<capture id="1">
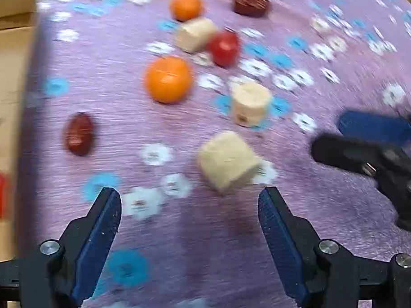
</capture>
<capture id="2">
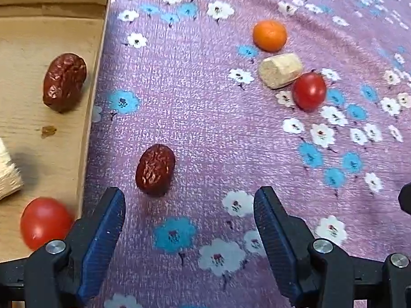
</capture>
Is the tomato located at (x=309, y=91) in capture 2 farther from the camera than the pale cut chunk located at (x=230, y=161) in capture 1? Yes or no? yes
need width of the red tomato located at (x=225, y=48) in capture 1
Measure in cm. 2.8
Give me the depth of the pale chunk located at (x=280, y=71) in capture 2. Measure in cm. 21.2
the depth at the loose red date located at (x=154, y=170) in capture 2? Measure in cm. 15.4
